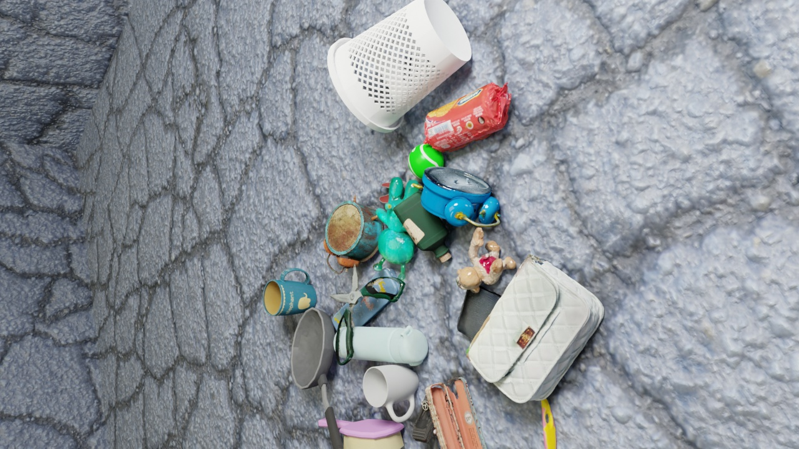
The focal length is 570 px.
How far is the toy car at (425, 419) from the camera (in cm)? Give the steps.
Endpoints: (425, 395), (441, 447)
Actual size ≈ 9.5 cm
Size in the image = √((441 - 425)² + (447 - 395)²) = 54 px
Distance from the camera = focal length × actual size / size in the image = 570 × 9.5 / 54 = 100.3 cm
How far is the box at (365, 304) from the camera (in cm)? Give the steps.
Endpoints: (394, 270), (335, 329)
Actual size ≈ 17.2 cm
Size in the image = √((394 - 335)² + (329 - 270)²) = 83 px
Distance from the camera = focal length × actual size / size in the image = 570 × 17.2 / 83 = 118.1 cm
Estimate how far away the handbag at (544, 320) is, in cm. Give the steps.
Endpoints: (576, 280), (499, 389)
Actual size ≈ 19.7 cm
Size in the image = √((576 - 499)² + (389 - 280)²) = 133 px
Distance from the camera = focal length × actual size / size in the image = 570 × 19.7 / 133 = 84.4 cm
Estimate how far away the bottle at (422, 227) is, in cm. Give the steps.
Endpoints: (405, 197), (447, 260)
Actual size ≈ 13.5 cm
Size in the image = √((447 - 405)² + (260 - 197)²) = 76 px
Distance from the camera = focal length × actual size / size in the image = 570 × 13.5 / 76 = 101.2 cm
